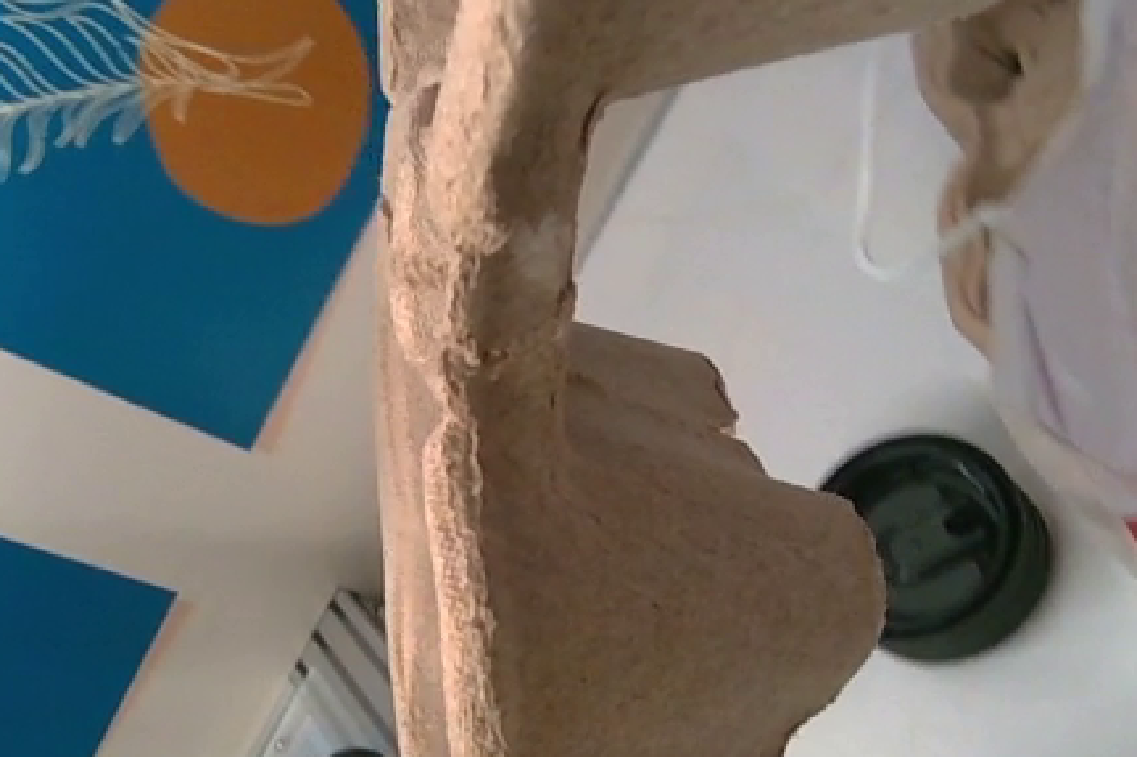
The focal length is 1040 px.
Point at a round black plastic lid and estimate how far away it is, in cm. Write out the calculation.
Pixel: (961, 534)
Edges: (909, 435), (987, 648)
Size in the image = sqrt((987 - 909)**2 + (648 - 435)**2) = 227 px
Actual size ~ 9.2 cm
Distance = focal length * actual size / size in the image = 1040 * 9.2 / 227 = 42.1 cm
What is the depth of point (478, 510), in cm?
7.7
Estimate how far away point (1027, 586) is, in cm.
40.2
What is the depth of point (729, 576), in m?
0.098
